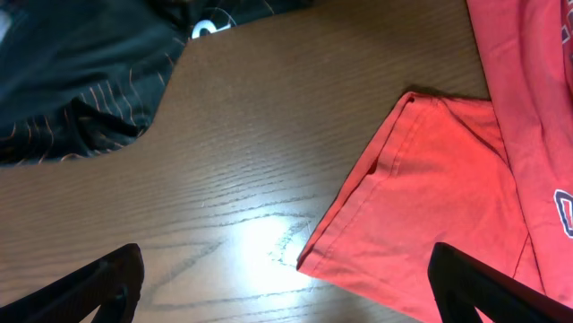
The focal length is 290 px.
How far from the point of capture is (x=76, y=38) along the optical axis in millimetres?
231

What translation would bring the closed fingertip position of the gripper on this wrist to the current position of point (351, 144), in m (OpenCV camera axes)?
(0.056, -0.048, 0.145)

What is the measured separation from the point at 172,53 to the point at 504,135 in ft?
0.888

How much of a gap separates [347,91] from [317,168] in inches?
2.62

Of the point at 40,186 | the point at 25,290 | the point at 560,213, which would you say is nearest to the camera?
the point at 560,213

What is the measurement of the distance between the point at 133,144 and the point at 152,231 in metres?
0.082

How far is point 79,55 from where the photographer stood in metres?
0.233

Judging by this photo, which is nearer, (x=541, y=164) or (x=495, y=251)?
(x=541, y=164)

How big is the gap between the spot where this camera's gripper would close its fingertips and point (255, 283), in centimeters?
19.7

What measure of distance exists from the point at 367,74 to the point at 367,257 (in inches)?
6.22

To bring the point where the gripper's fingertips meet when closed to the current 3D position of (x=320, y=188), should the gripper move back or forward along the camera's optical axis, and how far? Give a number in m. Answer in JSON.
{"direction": "forward", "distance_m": 0.155}

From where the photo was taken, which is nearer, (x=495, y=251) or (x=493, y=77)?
(x=493, y=77)

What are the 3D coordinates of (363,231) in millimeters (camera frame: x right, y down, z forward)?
(70, 62, 253)

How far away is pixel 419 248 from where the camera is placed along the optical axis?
0.255 meters

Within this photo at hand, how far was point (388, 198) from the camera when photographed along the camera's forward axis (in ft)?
0.807

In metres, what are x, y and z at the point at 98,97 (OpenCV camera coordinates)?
(-0.155, -0.052, 0.241)

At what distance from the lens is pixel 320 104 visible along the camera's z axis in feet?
0.768

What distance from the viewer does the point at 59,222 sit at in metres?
0.269

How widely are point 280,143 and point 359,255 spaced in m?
0.122

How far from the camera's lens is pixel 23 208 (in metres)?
0.268

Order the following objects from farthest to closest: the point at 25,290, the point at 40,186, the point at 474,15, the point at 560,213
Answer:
1. the point at 25,290
2. the point at 40,186
3. the point at 560,213
4. the point at 474,15

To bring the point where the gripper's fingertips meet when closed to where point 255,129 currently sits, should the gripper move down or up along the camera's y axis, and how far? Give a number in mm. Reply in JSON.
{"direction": "up", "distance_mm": 60}

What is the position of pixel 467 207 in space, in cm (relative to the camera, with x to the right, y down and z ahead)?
(15.6, 4.0, 24.4)

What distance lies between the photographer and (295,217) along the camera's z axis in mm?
256

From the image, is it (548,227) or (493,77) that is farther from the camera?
(548,227)

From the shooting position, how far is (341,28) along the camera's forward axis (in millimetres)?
221

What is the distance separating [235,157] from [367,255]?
0.145m
